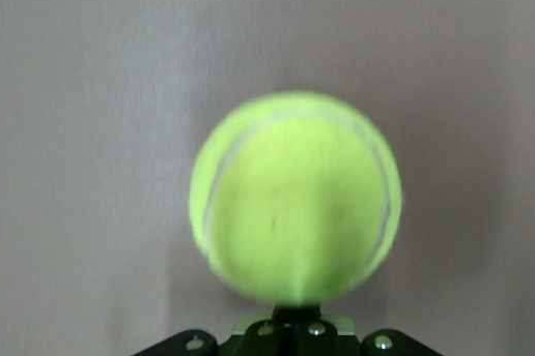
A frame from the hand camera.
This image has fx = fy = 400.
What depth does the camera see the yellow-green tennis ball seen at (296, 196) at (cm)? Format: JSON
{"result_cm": 11.0}
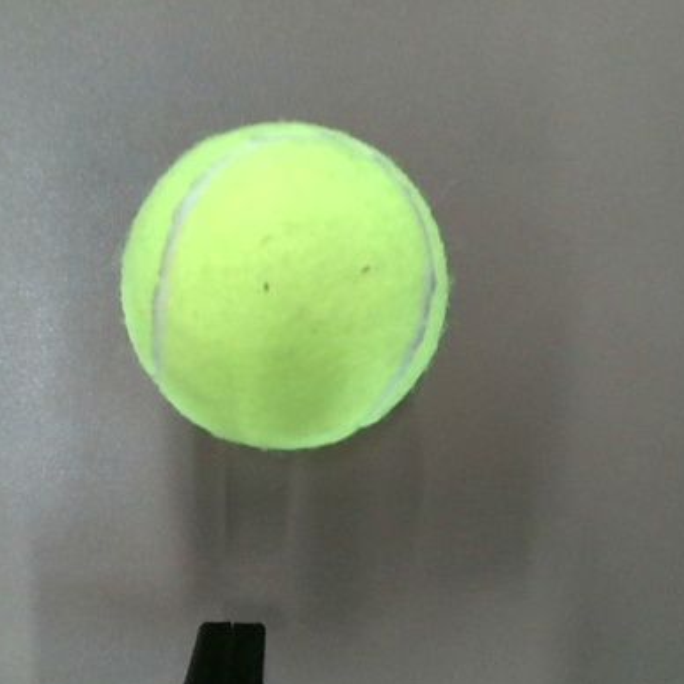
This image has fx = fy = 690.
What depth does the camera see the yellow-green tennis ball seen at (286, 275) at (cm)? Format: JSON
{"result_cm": 10.4}
